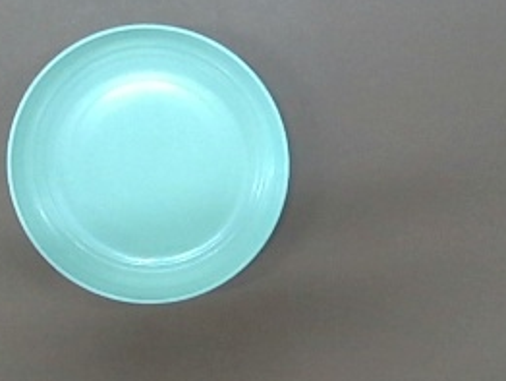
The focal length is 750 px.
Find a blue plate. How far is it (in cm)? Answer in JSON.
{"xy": [145, 147], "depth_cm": 54.2}
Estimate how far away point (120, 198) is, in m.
0.55
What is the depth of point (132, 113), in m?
0.54
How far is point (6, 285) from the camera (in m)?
0.56
